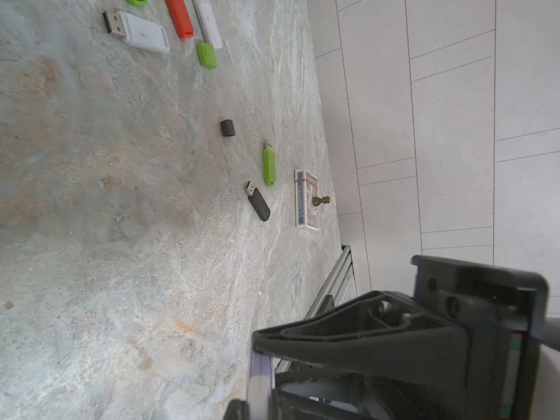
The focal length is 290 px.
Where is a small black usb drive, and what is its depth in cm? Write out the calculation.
Position in the image: (254, 197)
Endpoints: (247, 183), (267, 219)
Size in pixels = √((267 - 247)² + (219 - 183)²) = 41 px
Actual size ≈ 4.8 cm
Depth = focal length · actual size / size in pixels = 290 · 4.8 / 41 = 34.0 cm
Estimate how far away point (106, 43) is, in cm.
18.8
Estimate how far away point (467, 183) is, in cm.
58.7
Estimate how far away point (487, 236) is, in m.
0.606
